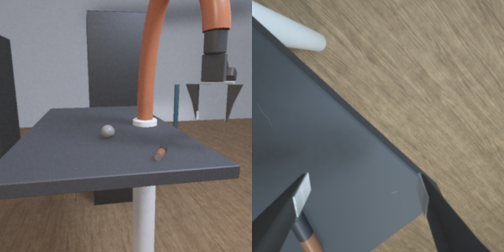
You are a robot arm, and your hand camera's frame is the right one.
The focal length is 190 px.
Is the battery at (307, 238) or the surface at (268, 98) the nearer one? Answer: the surface at (268, 98)
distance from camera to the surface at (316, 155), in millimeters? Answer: roughly 189 millimeters
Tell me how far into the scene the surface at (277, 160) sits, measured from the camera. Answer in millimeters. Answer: roughly 190 millimeters
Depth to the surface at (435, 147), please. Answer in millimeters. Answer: roughly 1219 millimeters
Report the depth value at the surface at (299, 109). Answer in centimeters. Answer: roughly 17.3 centimeters
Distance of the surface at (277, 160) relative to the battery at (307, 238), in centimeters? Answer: roughly 9.6 centimeters
